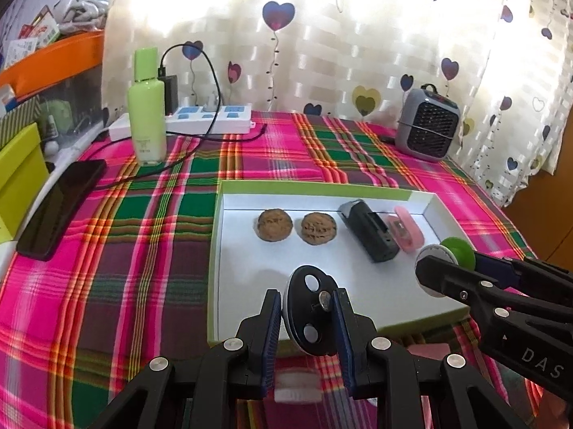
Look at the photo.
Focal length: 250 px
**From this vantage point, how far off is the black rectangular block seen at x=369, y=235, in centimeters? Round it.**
22cm.

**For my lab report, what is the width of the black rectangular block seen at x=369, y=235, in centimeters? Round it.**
3cm.

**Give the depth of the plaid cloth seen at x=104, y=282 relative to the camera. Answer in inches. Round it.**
6in.

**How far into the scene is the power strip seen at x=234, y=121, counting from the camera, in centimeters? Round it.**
35cm.

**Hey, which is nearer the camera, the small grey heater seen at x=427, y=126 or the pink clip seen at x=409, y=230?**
The pink clip.

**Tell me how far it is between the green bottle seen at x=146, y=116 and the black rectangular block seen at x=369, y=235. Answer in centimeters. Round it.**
28cm.

